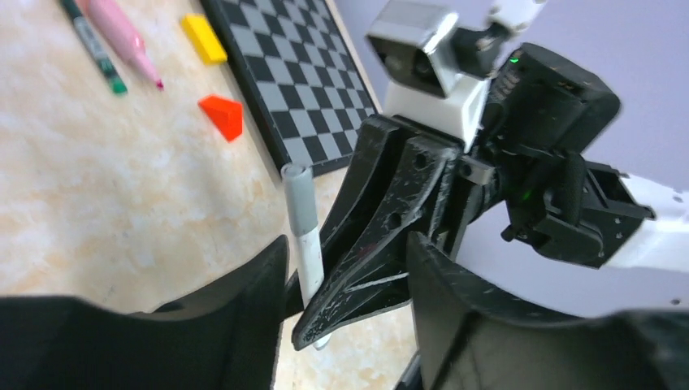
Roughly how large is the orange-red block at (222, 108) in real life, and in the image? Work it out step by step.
Physical size ~ 4.7 cm
Edge pixels: (211, 94), (241, 132)
Size in pixels = sqrt((241 - 211)**2 + (132 - 94)**2) = 48 px
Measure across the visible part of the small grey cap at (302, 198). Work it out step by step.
Physical size ~ 1.2 cm
Edge pixels: (286, 201), (314, 196)
Size in pixels = sqrt((314 - 286)**2 + (201 - 196)**2) = 28 px
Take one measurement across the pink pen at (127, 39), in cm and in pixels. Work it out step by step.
Physical size ~ 2.4 cm
Edge pixels: (114, 50), (137, 32)
Size in pixels = sqrt((137 - 114)**2 + (50 - 32)**2) = 29 px
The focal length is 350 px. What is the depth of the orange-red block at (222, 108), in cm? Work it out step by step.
Depth = focal length * physical size / size in pixels = 350 * 4.7 / 48 = 34.3 cm
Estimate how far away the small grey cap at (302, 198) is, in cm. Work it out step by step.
Depth = focal length * physical size / size in pixels = 350 * 1.2 / 28 = 15.0 cm
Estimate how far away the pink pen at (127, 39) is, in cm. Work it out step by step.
Depth = focal length * physical size / size in pixels = 350 * 2.4 / 29 = 29.0 cm
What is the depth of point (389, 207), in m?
0.182
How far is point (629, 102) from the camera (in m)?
0.599
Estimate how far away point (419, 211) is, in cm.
18.3
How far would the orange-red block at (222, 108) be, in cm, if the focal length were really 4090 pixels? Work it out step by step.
Depth = focal length * physical size / size in pixels = 4090 * 4.7 / 48 = 400.5 cm
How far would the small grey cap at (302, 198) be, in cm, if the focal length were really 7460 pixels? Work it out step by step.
Depth = focal length * physical size / size in pixels = 7460 * 1.2 / 28 = 319.7 cm
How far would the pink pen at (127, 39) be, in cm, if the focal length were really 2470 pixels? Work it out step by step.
Depth = focal length * physical size / size in pixels = 2470 * 2.4 / 29 = 204.4 cm
